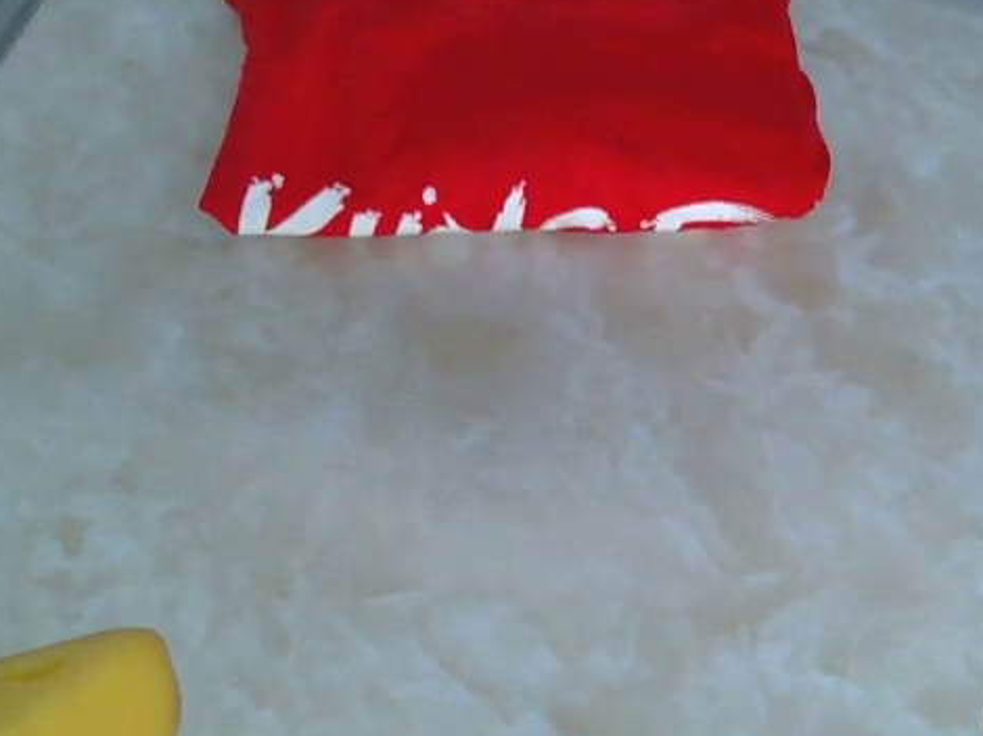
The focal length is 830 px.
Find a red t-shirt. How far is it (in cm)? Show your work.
Position in the image: (592, 70)
Edge pixels: (245, 62), (797, 62)
Size in the image = 797 - 245 = 552 px
True size ~ 23.0 cm
Distance = focal length * true size / size in the image = 830 * 23.0 / 552 = 34.6 cm
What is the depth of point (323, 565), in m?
0.276
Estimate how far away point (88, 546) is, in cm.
26.7
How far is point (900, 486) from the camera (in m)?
0.322
